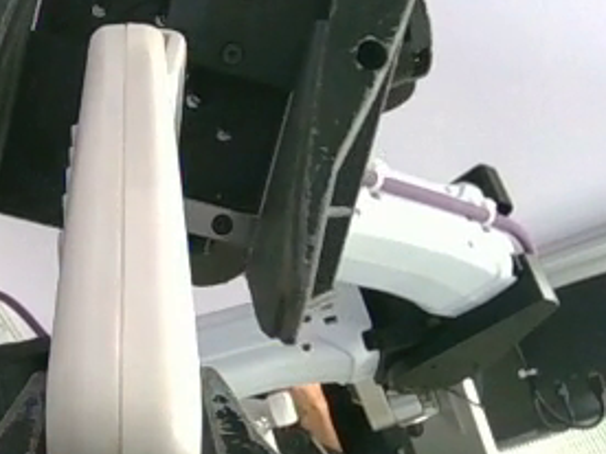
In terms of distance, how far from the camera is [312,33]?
0.777ft

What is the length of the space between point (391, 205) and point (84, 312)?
0.393m

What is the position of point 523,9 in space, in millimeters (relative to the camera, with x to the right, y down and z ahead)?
(179, -181, 845)

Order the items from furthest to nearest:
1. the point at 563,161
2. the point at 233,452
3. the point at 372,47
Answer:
the point at 563,161
the point at 372,47
the point at 233,452

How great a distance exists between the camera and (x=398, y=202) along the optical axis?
499 mm

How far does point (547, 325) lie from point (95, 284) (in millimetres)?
1026

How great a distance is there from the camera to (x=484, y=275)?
535mm

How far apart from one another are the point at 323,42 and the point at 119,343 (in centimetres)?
14.4

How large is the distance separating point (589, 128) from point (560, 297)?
0.767ft

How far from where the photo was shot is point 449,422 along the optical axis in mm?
1194

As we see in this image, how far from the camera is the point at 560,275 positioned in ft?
3.195

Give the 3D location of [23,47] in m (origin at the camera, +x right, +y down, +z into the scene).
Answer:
(-0.068, -0.044, 0.225)

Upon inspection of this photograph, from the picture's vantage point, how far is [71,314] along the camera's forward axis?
0.359 feet

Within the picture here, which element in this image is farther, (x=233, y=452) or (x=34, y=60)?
(x=34, y=60)

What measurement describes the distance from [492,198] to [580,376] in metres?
0.624

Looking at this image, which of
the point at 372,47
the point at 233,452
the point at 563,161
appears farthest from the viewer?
the point at 563,161

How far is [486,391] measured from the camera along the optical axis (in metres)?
1.150

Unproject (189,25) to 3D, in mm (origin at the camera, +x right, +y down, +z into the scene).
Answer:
(-31, -53, 252)

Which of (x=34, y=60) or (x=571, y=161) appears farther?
(x=571, y=161)

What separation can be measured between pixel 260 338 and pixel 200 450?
1.566 ft

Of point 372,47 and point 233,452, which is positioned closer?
point 233,452

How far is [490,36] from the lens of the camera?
85.2 centimetres

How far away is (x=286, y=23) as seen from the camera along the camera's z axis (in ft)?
0.841
